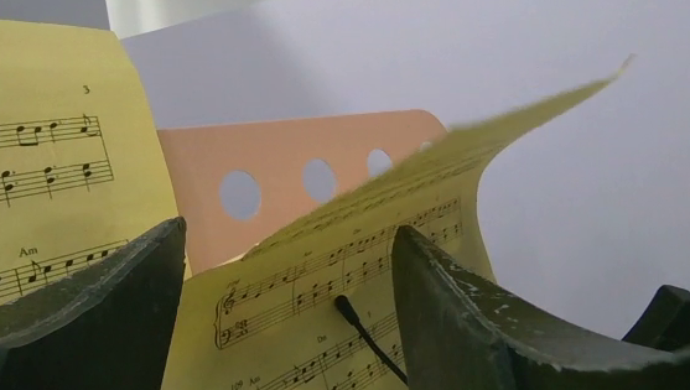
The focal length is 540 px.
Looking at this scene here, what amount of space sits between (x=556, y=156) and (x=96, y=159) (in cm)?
51.1

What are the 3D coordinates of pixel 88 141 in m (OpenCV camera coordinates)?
(-0.089, -0.018, 0.179)

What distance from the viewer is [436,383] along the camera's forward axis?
0.100m

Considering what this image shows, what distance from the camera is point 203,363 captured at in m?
0.188

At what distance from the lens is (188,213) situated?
0.655 feet

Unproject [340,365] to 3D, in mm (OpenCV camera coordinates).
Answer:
(-3, 72, 231)

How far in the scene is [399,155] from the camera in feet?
0.956

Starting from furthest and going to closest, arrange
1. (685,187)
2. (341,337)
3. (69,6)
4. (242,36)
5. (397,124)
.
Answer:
(242,36) → (69,6) → (685,187) → (397,124) → (341,337)

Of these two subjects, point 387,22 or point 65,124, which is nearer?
point 65,124

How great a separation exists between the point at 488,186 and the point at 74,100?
0.502 metres

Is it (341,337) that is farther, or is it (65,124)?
(341,337)

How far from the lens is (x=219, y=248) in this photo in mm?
205

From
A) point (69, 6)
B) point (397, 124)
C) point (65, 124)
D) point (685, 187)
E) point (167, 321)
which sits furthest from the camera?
point (69, 6)

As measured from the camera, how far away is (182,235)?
0.478ft

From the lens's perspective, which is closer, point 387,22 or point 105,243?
point 105,243

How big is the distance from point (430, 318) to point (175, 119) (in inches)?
27.19

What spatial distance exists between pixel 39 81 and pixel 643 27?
597mm

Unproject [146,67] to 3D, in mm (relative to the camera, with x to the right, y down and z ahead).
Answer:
(-289, -186, 753)

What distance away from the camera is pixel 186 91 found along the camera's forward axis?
73.3cm

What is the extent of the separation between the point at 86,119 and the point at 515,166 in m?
0.501

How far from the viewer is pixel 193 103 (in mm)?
729

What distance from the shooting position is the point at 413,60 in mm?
647

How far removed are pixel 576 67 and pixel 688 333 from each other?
42.8cm
